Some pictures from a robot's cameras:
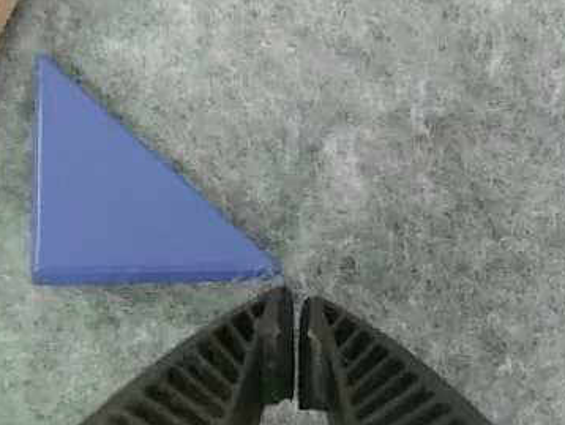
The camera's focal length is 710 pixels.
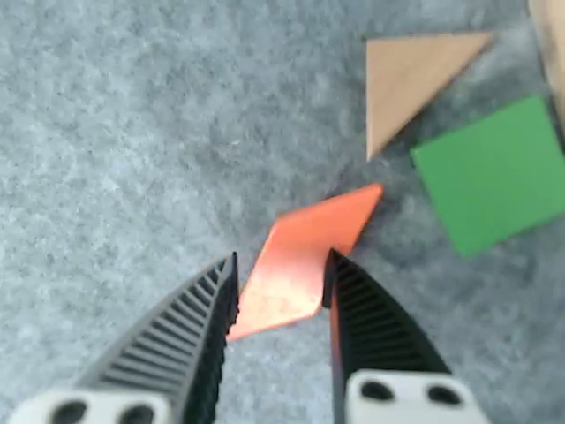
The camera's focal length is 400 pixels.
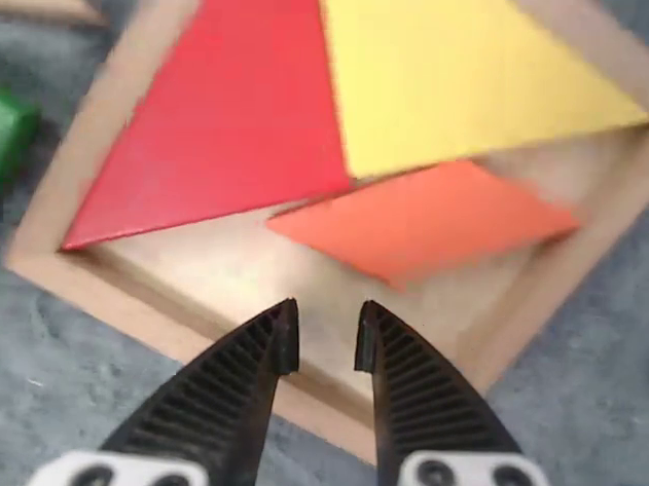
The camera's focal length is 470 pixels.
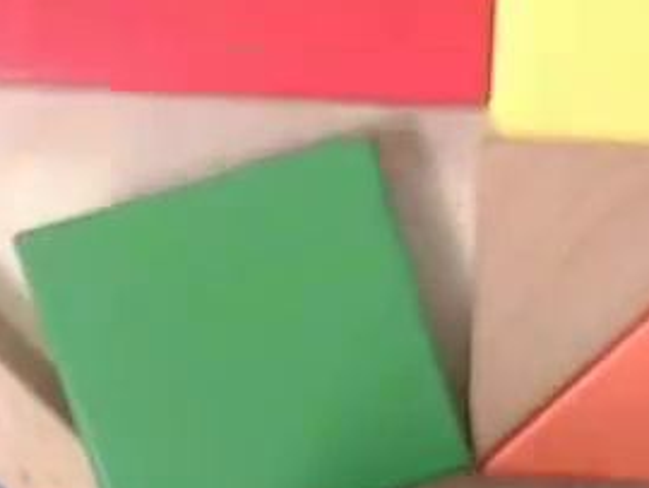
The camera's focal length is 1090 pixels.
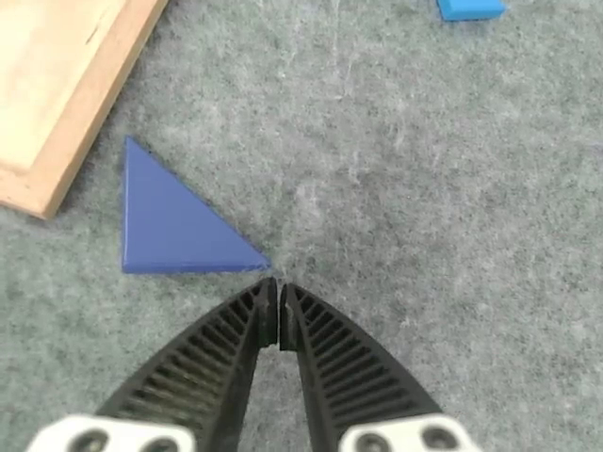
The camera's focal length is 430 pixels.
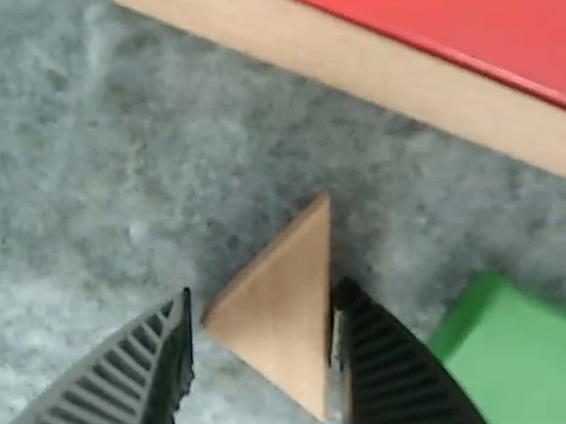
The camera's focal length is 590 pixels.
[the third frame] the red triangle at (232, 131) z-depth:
12.4 cm
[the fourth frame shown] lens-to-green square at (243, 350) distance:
12.0 cm
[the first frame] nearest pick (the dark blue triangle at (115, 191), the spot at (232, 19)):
the dark blue triangle at (115, 191)
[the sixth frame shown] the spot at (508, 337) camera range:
12.6 cm
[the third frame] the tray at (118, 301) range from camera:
13.3 cm
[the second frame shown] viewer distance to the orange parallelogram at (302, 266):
13.0 cm
